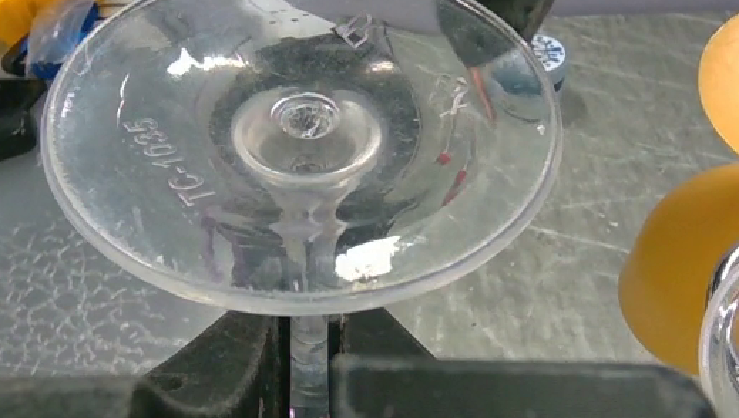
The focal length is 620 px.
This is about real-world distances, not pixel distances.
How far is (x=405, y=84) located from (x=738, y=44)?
0.135 meters

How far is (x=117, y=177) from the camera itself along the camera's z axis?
0.278 ft

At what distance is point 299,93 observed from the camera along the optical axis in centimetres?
10.4

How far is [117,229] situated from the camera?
0.078m

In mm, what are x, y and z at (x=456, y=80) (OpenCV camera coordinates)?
(14, -22, 104)

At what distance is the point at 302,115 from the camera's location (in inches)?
3.98

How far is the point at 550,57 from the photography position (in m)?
0.599

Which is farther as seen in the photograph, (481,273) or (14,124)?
(14,124)

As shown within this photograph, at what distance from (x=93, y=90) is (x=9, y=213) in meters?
0.621

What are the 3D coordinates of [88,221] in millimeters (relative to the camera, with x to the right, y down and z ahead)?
(-36, 2, 78)

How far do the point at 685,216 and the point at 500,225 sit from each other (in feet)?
0.715

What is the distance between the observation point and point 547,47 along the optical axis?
60.5 centimetres

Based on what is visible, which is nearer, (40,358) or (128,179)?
(128,179)

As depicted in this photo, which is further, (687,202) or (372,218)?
(687,202)

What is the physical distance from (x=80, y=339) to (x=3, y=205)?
0.665ft

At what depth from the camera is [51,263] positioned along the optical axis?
57.8 cm

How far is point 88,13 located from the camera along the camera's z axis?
31.12 inches

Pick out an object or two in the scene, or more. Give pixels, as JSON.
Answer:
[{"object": "clear wine glass", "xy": [304, 137]}]
